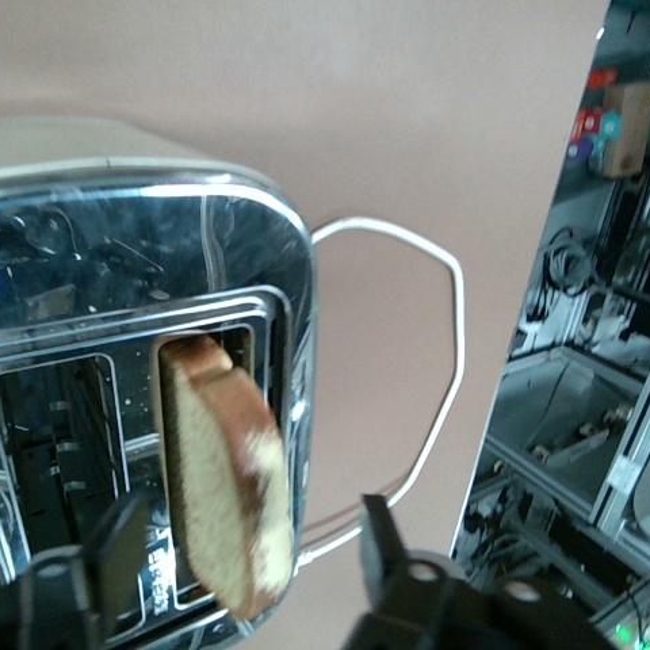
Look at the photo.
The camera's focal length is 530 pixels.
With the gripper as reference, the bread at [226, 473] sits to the left.
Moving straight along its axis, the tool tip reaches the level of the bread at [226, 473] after 13 mm.
